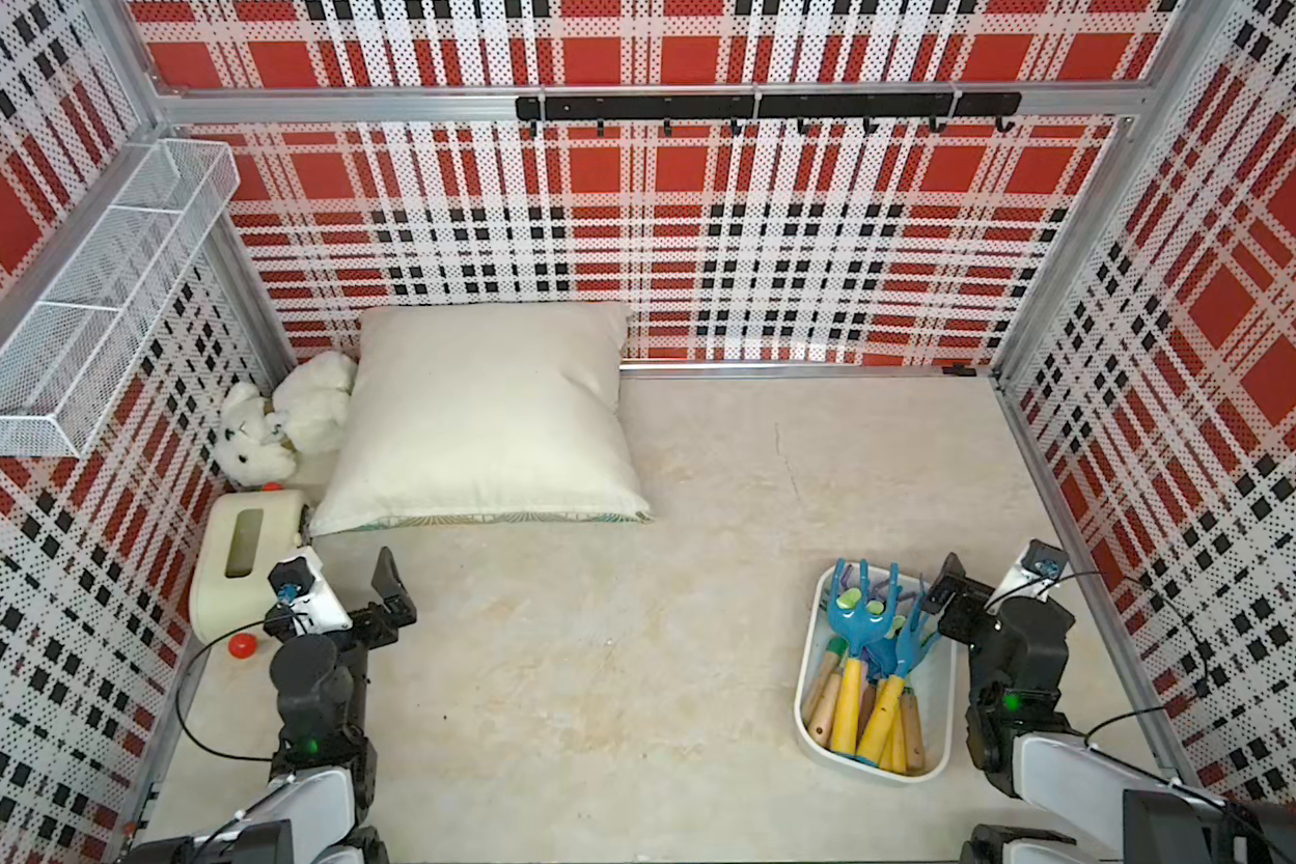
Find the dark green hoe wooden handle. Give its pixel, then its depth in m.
(916, 759), 0.832 m
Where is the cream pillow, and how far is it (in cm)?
(453, 416), 102.5 cm
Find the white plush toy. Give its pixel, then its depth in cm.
(263, 438), 105.0 cm
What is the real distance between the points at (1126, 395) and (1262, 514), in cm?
25.4
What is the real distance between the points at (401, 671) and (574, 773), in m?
0.244
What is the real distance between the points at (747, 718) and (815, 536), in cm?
27.9
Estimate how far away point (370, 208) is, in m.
1.059
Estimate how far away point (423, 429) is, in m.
1.003
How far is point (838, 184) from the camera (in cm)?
103.5
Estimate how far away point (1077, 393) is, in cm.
110.6
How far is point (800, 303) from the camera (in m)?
1.214
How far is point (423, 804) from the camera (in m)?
0.827
